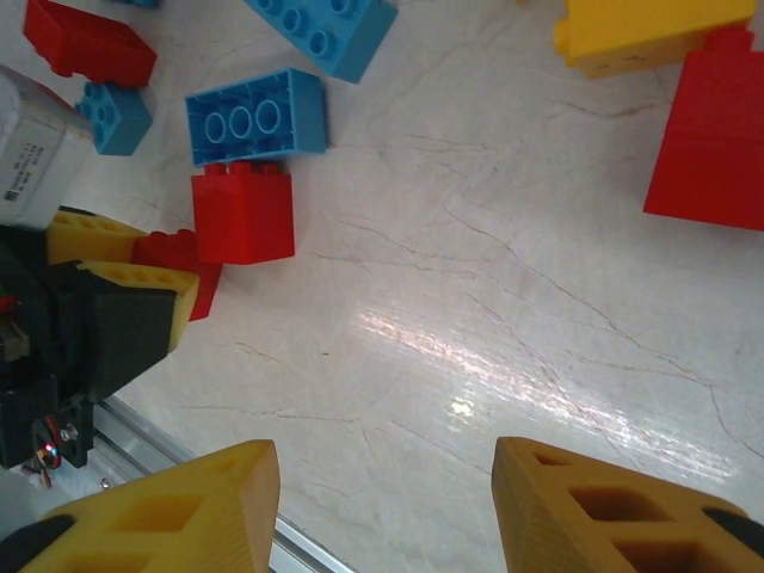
Which half of the photo, left or right, would you crop off to get rid of the yellow lego at pixel (x=651, y=30)?
Right.

If a sensor reports each object's distance from the lens in meters, which reading would be lower, the blue lego at pixel (x=257, y=116) or the yellow lego at pixel (x=651, y=30)?
The yellow lego.

If a background remover erased everything farther away than the nearer of the yellow lego at pixel (x=651, y=30) and the blue lego at pixel (x=257, y=116), would the yellow lego at pixel (x=651, y=30) be erased?
No.

Pushing a blind up over this picture from the bottom, which disappears first: the red lego at pixel (x=241, y=213) or the blue lego at pixel (x=257, y=116)?
The red lego.

Which direction should a lid resting on the red lego at pixel (x=241, y=213) be shifted in the image to cover the yellow lego at pixel (x=651, y=30) instead, left or right?
Right.

